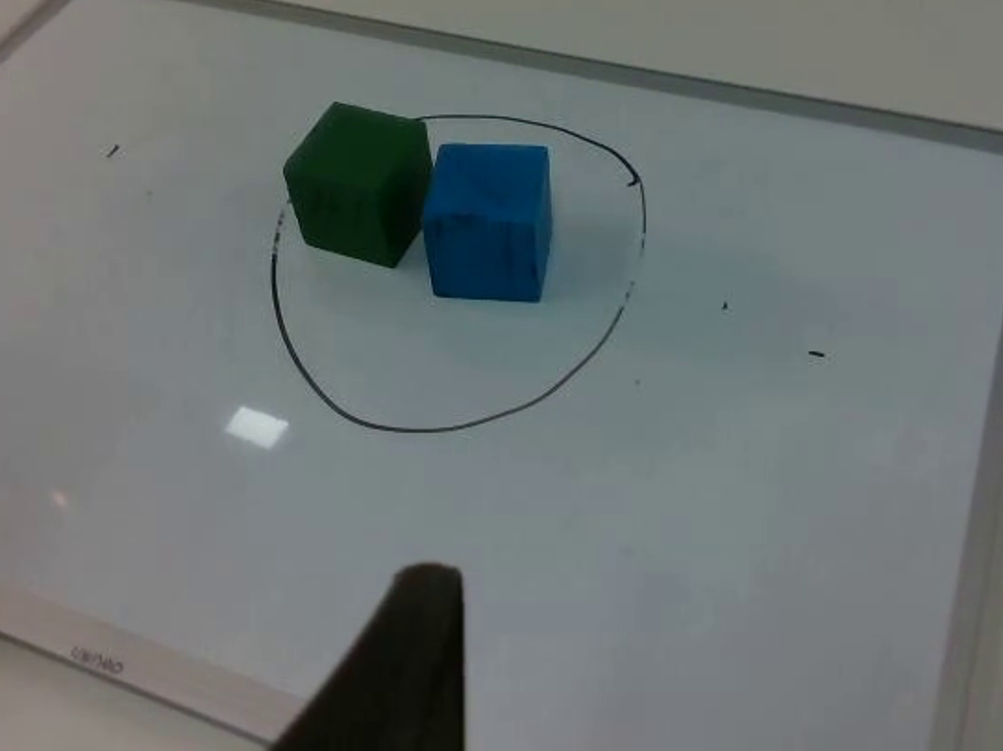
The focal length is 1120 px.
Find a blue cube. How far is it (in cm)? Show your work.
Location: (485, 213)
Edge pixels: (486, 145), (486, 298)
Apparent size = 298 − 145 = 153 px
Real size ≈ 6.7 cm
Distance from the camera = focal length × real size ÷ apparent size = 1120 × 6.7 ÷ 153 = 49.0 cm
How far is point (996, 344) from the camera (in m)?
0.464
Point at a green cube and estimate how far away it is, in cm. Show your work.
Location: (358, 172)
Edge pixels: (339, 253), (372, 112)
Apparent size = √((372 − 339)² + (253 − 112)²) = 145 px
Real size ≈ 6.5 cm
Distance from the camera = focal length × real size ÷ apparent size = 1120 × 6.5 ÷ 145 = 50.2 cm
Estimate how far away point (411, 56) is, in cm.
62.4
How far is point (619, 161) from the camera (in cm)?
55.4
